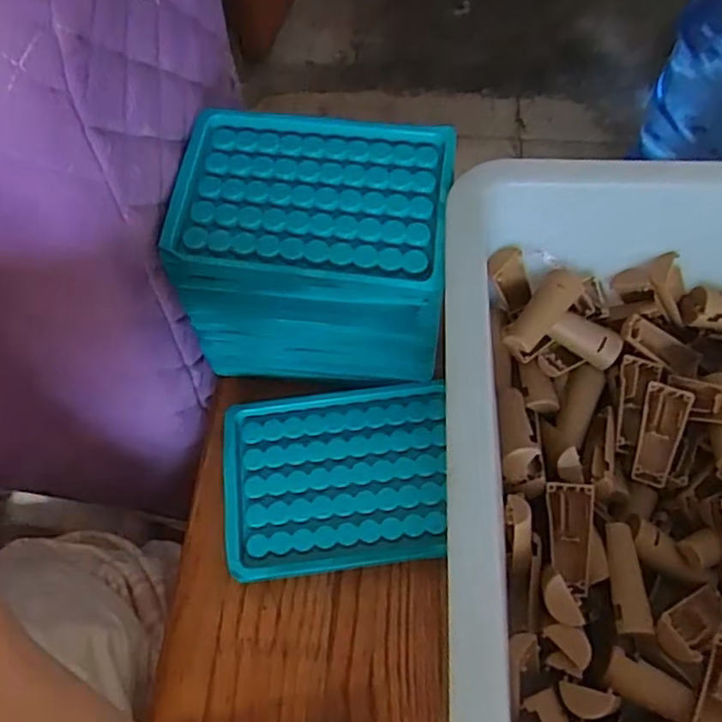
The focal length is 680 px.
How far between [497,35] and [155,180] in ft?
3.774

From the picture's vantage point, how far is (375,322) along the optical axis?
33.7 centimetres

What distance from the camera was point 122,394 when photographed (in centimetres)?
37.2

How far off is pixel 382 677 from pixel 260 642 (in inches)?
2.49

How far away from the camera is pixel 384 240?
0.319 m

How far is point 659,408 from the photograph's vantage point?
33.9 cm

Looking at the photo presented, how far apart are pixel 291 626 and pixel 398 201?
0.713 feet

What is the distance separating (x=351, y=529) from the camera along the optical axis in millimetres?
354

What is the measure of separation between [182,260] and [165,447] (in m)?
0.144

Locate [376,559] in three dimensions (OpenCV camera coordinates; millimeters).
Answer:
(8, 100, 345)

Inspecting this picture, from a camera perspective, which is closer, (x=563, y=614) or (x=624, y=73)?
(x=563, y=614)

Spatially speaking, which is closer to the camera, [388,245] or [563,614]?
[563,614]

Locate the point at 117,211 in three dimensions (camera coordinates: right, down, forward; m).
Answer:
(-0.104, -0.064, 0.293)

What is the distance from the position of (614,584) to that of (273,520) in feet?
0.551

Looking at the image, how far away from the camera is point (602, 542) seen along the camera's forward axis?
31.7cm

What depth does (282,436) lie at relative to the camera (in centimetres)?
37.6

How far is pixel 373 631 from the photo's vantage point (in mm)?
342

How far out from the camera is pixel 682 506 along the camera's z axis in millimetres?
337

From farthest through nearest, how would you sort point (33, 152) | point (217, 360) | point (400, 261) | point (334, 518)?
point (217, 360) > point (334, 518) > point (400, 261) > point (33, 152)

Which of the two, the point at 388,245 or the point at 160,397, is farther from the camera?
the point at 160,397

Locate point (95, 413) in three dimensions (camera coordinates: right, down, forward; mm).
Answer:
(-149, 30, 384)

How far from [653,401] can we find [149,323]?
25.6cm

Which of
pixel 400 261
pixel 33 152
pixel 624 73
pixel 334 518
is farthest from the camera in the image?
pixel 624 73
